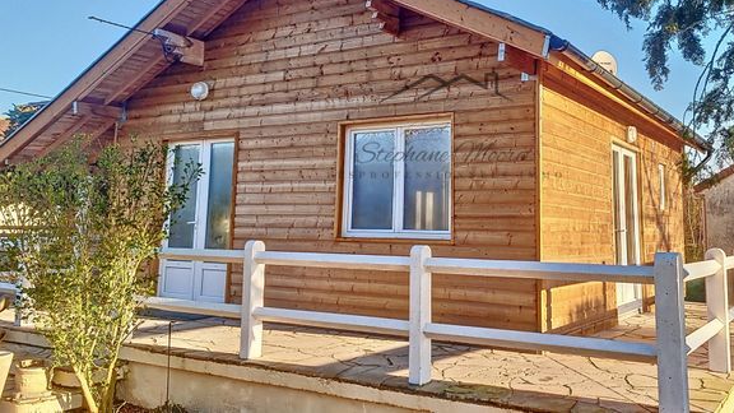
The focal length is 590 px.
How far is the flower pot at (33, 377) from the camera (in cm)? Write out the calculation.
Edge pixels: (31, 359), (31, 398)
True size: about 32.1 cm
Size in pixels = 398 - 359 = 39 px
Depth = focal length * true size / size in pixels = 590 * 32.1 / 39 = 485.6 cm
